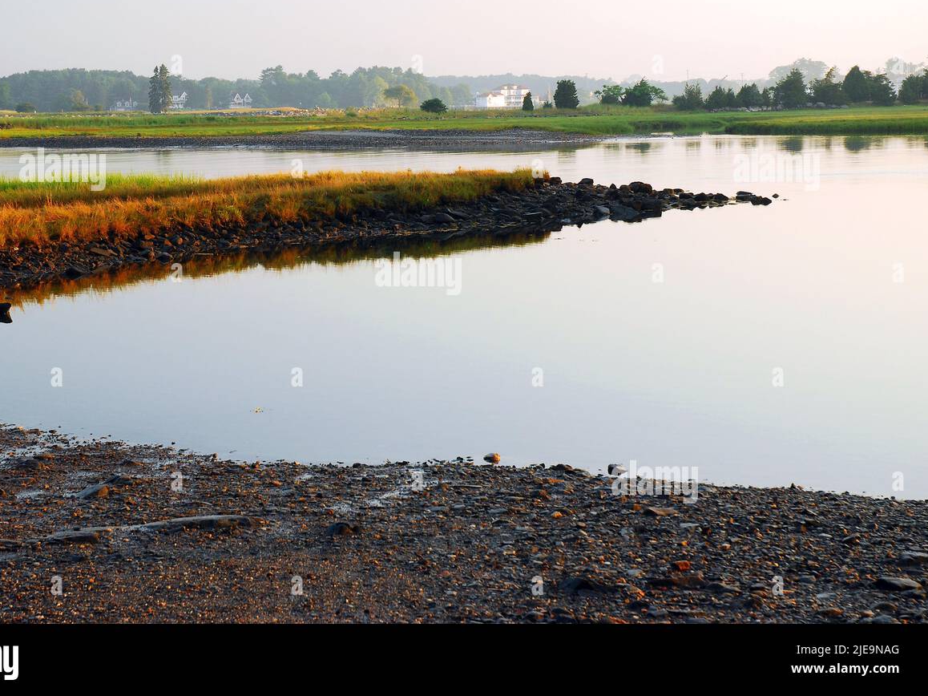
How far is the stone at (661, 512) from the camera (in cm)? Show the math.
Opposite edges: (644, 511), (678, 512)
True size ≈ 36.9 cm
Apparent size = √((678 − 644)² + (512 − 511)²) = 34 px
Focal length ≈ 1030 px
Depth = focal length × true size / apparent size = 1030 × 36.9 / 34 = 1117.9 cm
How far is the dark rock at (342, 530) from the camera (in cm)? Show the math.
Opposite edges: (326, 530), (359, 528)
True size ≈ 33.6 cm
Apparent size = √((359 − 326)² + (530 − 528)²) = 33 px
Depth = focal length × true size / apparent size = 1030 × 33.6 / 33 = 1048.7 cm
